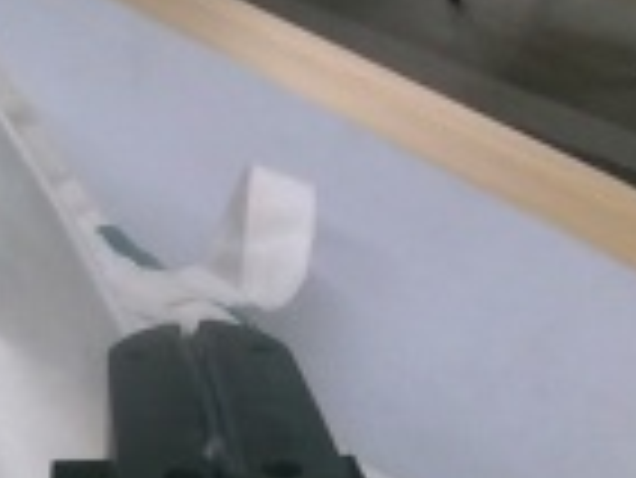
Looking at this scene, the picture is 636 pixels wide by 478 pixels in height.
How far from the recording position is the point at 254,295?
32.4 centimetres

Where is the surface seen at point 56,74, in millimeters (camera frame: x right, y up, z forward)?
(-128, 81, 474)

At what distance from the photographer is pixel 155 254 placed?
38.1 centimetres

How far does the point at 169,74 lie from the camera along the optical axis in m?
0.483

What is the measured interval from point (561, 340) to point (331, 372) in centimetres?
8.4

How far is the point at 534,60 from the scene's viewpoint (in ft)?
6.055

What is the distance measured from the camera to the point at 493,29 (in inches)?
75.47

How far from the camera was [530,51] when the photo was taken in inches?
73.61

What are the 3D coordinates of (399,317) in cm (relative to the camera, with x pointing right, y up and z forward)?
(2.8, -2.9, 37.2)

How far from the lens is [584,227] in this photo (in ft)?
1.476

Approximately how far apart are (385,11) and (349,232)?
159.4cm

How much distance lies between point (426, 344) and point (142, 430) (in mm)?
283

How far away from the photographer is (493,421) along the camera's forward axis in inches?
13.32

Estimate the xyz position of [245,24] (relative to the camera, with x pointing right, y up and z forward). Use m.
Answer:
(-0.042, 0.117, 0.560)

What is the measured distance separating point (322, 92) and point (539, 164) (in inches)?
4.26

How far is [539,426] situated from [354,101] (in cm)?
22.1

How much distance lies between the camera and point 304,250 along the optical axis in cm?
33.7
